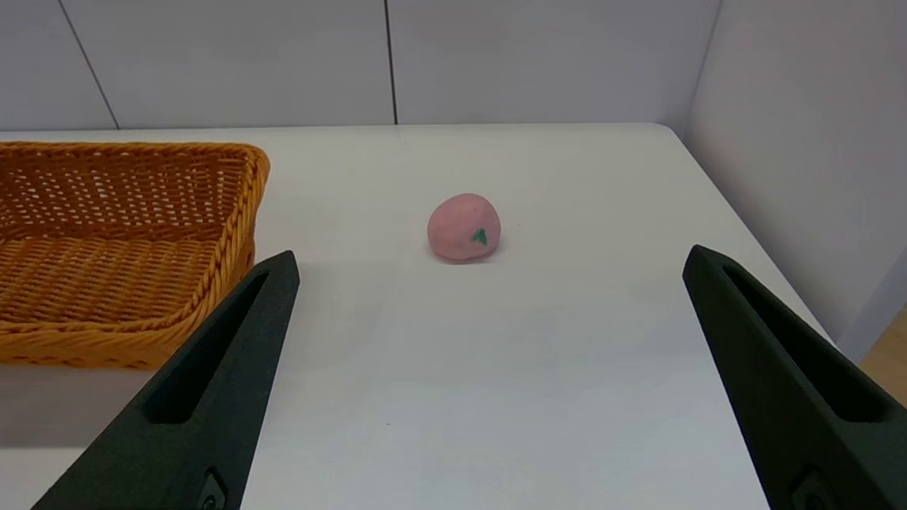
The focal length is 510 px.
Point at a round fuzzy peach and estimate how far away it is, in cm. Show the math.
Position in the image: (463, 226)
Edges: (427, 238), (499, 220)
Apparent size = √((499 - 427)² + (238 - 220)²) = 74 px
Actual size ≈ 6.1 cm
Depth = focal length × actual size / apparent size = 510 × 6.1 / 74 = 42.0 cm
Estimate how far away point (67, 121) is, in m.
0.685
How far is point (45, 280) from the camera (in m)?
0.414
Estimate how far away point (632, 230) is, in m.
0.458
